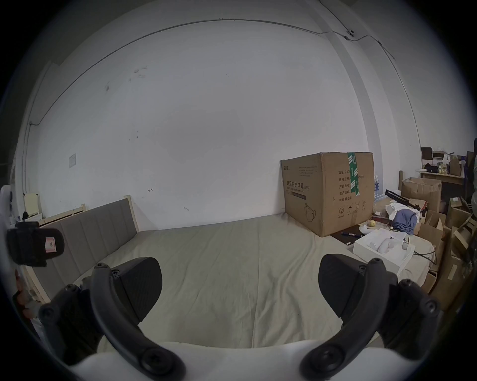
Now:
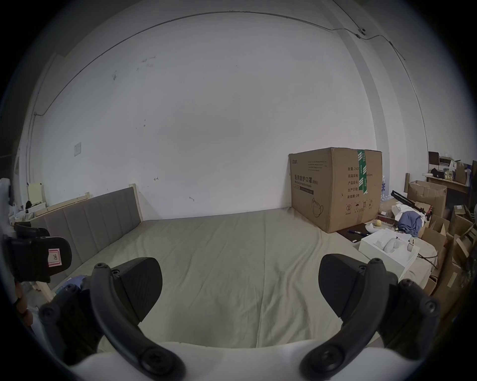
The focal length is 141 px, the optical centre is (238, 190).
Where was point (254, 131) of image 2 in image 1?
[245, 139]
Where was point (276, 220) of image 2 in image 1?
[270, 226]
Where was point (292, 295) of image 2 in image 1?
[286, 300]
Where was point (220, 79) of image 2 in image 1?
[211, 88]
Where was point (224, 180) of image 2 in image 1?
[217, 189]
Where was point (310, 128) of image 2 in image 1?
[301, 134]
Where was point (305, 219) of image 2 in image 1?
[298, 224]
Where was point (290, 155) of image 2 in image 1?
[281, 162]
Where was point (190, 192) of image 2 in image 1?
[184, 202]
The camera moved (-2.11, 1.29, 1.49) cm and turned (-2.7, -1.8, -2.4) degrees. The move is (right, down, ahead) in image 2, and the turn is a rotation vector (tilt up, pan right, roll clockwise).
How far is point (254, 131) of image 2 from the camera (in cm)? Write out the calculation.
In image 1: (245, 139)
Lens distortion: small
Corrected for the turn = (245, 139) rotated by (2.7, 1.8, 2.4) degrees = (252, 132)
Parallax in x = 252 - 254 = -2 px, too small to triangulate
Estimated depth ≈ 117.4 cm
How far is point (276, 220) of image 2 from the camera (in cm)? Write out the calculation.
In image 1: (270, 226)
Lens distortion: small
Corrected for the turn = (270, 226) rotated by (2.7, 1.8, 2.4) degrees = (273, 221)
Parallax in x = 273 - 276 = -3 px, too small to triangulate
Estimated depth ≈ 101.1 cm
